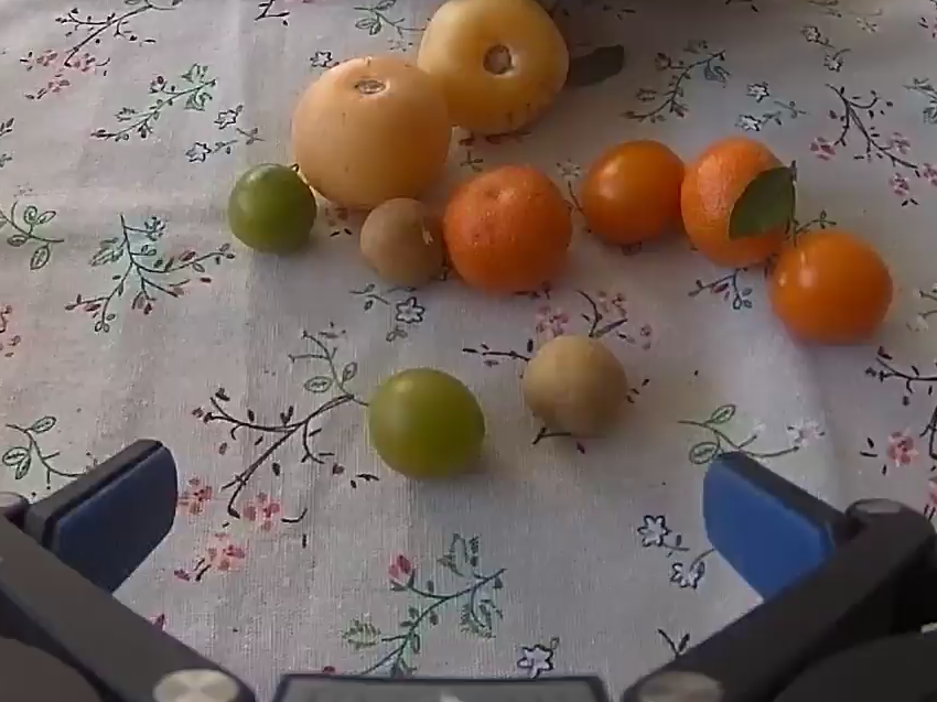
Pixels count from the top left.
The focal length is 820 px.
Verify: width of the small brown fruit at (x=400, y=234) > 4 centimeters? No.
Can you tell me whether the green leaf at (x=768, y=204) or the yellow fruit at (x=493, y=50) is closer to the camera? Reply in plain English. the green leaf
